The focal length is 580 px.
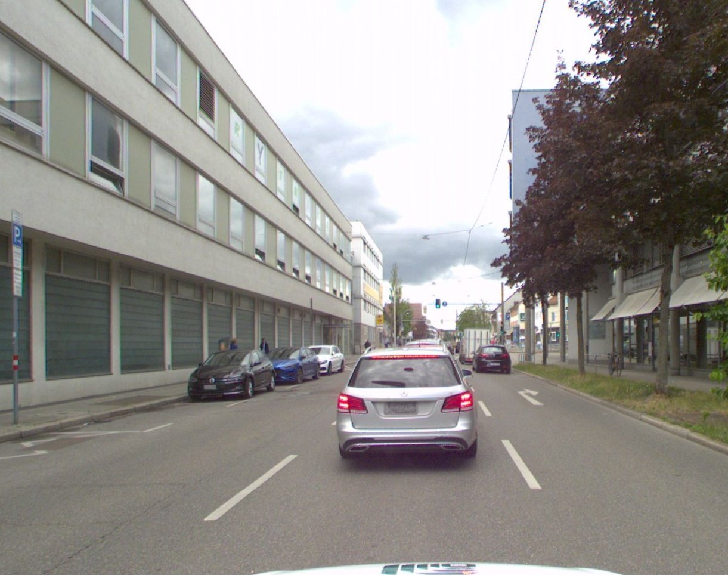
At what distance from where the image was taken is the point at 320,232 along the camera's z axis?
45279 mm

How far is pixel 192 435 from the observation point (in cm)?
1042

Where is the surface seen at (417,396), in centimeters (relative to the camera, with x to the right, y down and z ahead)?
(66, 130, 677)

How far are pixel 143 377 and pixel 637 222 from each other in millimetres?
15977

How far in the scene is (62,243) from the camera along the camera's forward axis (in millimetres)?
15391

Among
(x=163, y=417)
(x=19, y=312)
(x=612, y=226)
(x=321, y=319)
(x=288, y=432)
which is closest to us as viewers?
(x=288, y=432)

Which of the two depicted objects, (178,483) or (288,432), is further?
(288,432)

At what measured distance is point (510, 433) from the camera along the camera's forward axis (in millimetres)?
9276

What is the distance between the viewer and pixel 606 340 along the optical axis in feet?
129

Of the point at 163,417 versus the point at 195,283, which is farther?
the point at 195,283

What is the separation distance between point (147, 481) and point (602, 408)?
33.6 ft

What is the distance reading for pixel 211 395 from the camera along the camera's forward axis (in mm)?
16421

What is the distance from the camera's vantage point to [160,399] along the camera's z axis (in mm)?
16531

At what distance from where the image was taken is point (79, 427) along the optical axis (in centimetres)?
1229

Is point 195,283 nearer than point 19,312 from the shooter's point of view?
No

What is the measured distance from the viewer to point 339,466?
7139mm

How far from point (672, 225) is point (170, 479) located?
1299 cm

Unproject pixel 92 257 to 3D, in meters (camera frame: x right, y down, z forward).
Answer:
(-7.65, -0.76, 17.57)

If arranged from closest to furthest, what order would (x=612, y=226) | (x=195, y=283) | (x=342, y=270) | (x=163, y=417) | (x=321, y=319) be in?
1. (x=163, y=417)
2. (x=612, y=226)
3. (x=195, y=283)
4. (x=321, y=319)
5. (x=342, y=270)

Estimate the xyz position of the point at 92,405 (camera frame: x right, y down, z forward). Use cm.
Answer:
(-663, 295, 1485)

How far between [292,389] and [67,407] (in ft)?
24.6

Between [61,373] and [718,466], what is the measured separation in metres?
15.4

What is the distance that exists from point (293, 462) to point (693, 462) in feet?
17.2
